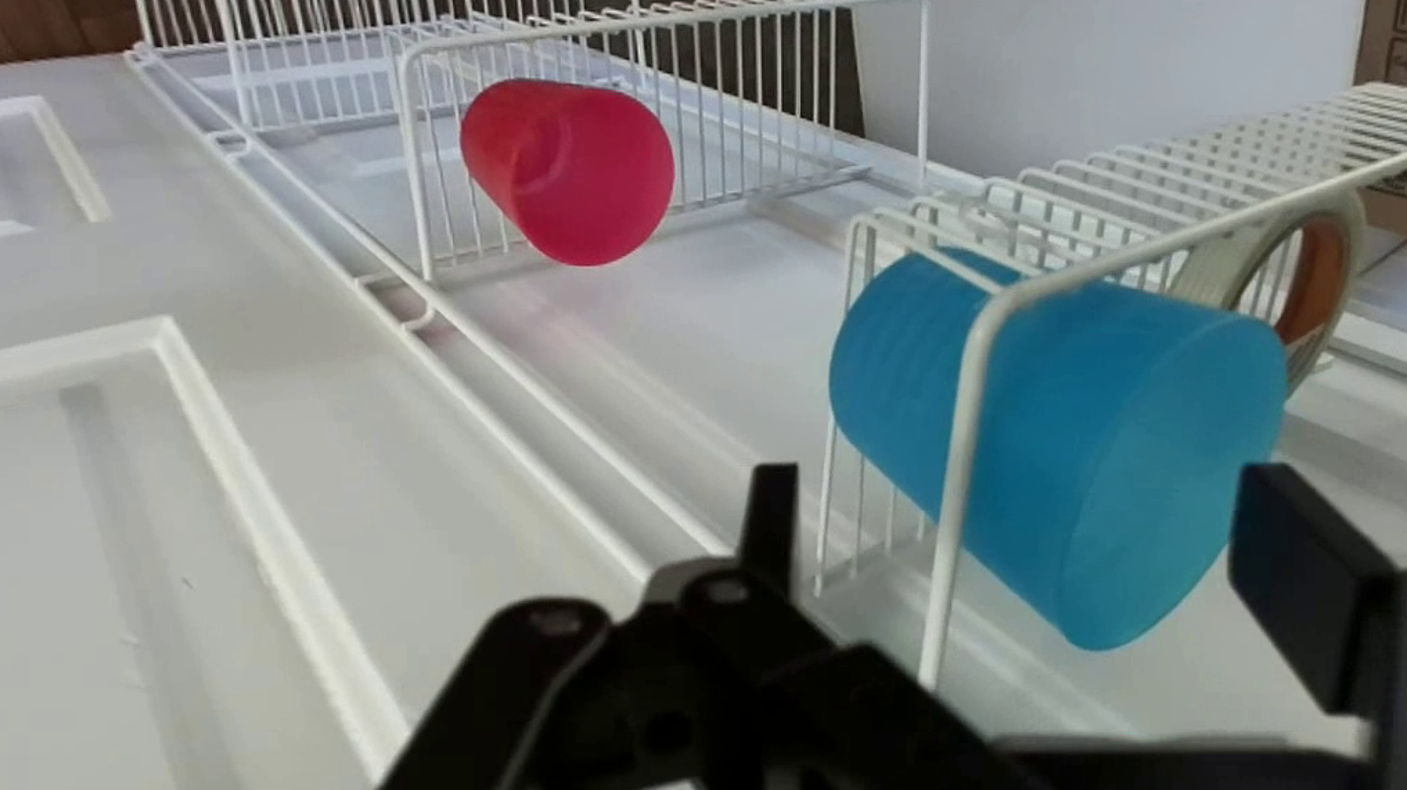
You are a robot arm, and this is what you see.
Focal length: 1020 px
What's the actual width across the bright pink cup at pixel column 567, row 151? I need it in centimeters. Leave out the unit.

9.4

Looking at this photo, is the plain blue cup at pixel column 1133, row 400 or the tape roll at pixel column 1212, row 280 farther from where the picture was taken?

tape roll

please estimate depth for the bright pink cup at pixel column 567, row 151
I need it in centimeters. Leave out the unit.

44.8

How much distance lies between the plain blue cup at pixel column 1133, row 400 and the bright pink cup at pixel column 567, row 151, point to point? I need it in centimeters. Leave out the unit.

32.5

